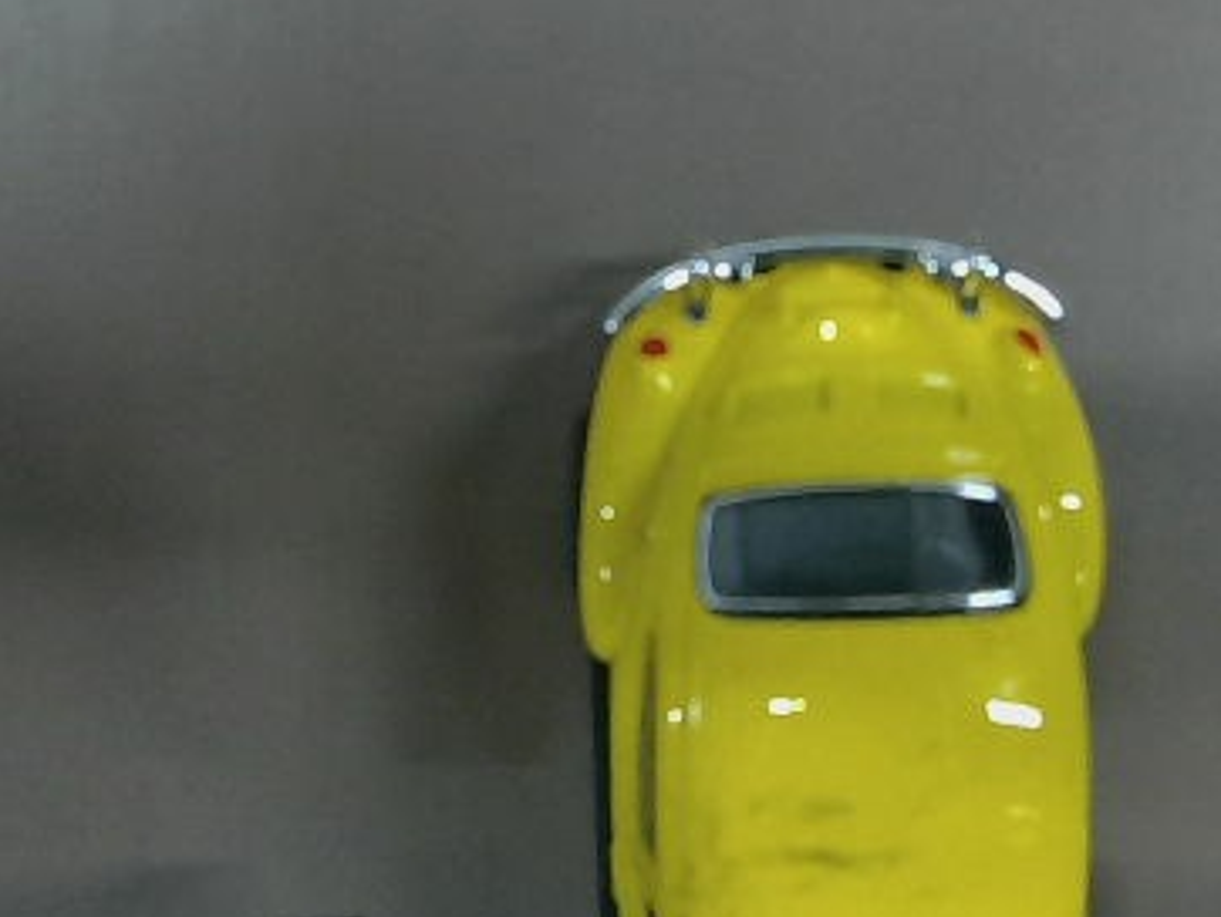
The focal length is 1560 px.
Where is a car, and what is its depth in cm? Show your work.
Pixel: (841, 541)
Endpoints: (602, 721), (1087, 721)
Span in the image = 1087 - 602 = 485 px
Actual span ~ 4.1 cm
Distance from the camera = focal length * actual span / span in the image = 1560 * 4.1 / 485 = 13.2 cm
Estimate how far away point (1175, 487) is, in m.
0.158
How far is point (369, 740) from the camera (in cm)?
16.0
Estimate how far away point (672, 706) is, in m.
0.127
